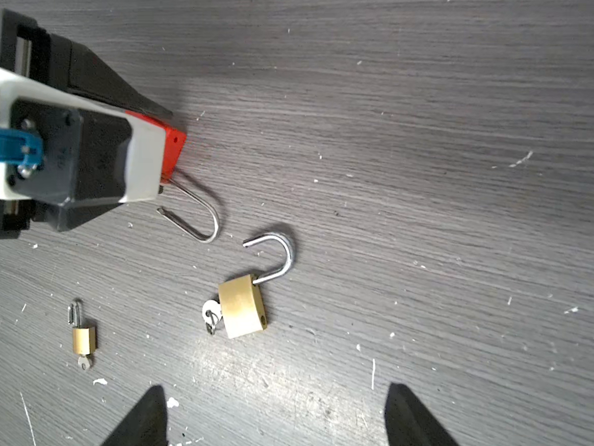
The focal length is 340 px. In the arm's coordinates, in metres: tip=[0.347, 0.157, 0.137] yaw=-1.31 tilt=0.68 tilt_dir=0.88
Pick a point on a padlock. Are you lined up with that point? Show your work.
Padlock: pixel (241, 310)
Spot straight below the gripper: (362, 310)
Offset right in the picture: about -0.078 m
Offset up in the picture: about -0.004 m
Picture right, in the arm's axes = (cos(yaw), sin(yaw)) = (cos(-1.31), sin(-1.31)) = (0.258, -0.966)
Picture up, in the arm's axes = (-sin(yaw), cos(yaw)) = (0.966, 0.258)
Move = offset right * picture right + offset up * picture up = -0.078 * (0.258, -0.966) + (-0.004) * (0.966, 0.258) = (-0.024, 0.074) m
Goal = tip + move = (0.347, 0.157) + (-0.024, 0.074) = (0.323, 0.231) m
Distance to move = sqrt((-0.024)^2 + 0.074^2) = 0.078 m
Lined up (within 0.02 m)? 0.078 >= 0.02, so no
